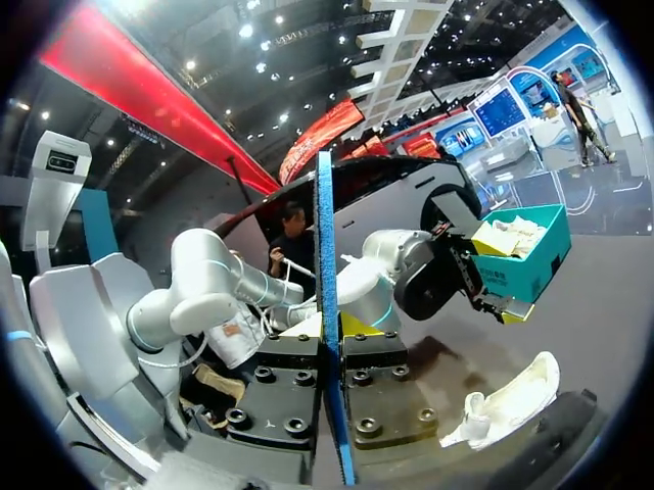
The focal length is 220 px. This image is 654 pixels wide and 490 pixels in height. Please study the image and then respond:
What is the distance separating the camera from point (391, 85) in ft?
20.130

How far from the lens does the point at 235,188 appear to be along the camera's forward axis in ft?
19.867

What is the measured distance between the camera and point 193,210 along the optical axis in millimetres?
5663

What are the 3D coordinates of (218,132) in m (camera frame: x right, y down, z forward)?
(-2.969, -2.770, 4.764)

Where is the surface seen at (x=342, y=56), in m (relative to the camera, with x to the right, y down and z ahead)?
(0.387, -5.131, 4.627)

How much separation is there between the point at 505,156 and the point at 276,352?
7.166 metres

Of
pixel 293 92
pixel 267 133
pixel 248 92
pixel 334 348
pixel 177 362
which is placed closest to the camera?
pixel 334 348

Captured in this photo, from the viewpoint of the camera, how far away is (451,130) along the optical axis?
249.58 inches

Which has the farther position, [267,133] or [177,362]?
[267,133]

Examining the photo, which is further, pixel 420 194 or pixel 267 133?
pixel 267 133

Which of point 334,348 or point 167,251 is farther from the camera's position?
point 167,251

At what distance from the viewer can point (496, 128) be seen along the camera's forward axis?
4.796m

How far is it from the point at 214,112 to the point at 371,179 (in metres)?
4.881

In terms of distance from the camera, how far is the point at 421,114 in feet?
22.863

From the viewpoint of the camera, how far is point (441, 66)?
5.524 m

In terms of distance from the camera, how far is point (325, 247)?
0.106m

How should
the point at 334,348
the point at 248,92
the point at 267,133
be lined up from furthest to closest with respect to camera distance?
the point at 267,133
the point at 248,92
the point at 334,348

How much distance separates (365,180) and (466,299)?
2313mm

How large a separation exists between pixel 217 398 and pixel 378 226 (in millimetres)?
2576

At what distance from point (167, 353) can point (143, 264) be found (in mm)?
7597

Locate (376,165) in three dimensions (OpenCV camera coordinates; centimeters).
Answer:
(61.0, -90.3, 265.2)

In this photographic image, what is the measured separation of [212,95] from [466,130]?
27.231ft

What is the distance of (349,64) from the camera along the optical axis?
5.024 meters
